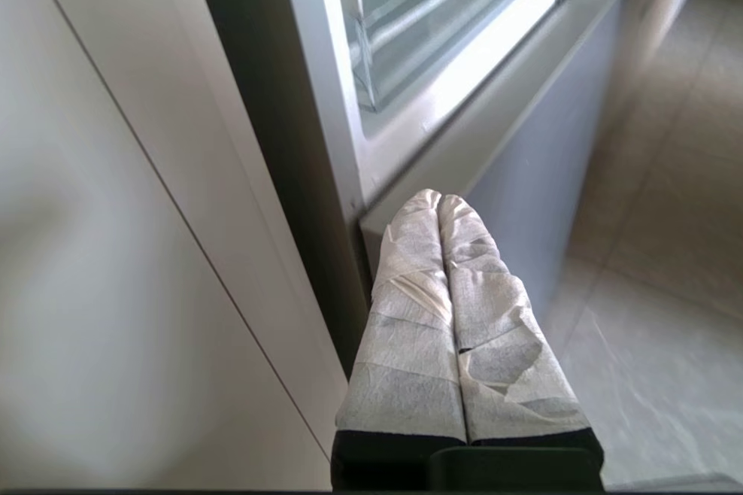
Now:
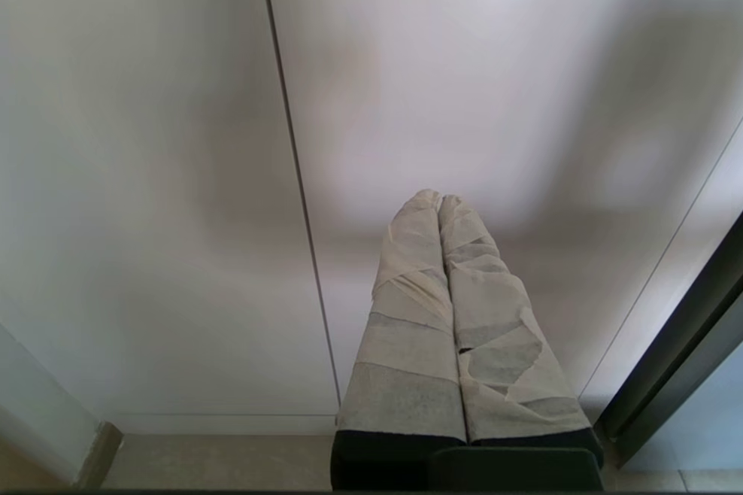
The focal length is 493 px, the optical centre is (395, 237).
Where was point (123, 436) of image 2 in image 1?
out of view
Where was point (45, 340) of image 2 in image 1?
out of view
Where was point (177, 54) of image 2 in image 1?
out of view
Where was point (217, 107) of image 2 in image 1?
out of view
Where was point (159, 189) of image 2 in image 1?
out of view
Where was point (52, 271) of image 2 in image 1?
out of view
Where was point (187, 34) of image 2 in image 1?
out of view
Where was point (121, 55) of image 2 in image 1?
out of view
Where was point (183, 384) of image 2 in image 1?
out of view
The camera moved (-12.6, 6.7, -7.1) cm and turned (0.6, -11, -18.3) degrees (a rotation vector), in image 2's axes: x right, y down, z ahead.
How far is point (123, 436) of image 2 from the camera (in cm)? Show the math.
In image 1: out of view, so can't triangulate
Depth by eye: about 104.0 cm
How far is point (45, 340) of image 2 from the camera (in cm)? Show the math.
In image 1: out of view, so can't triangulate
Depth by eye: about 75.6 cm
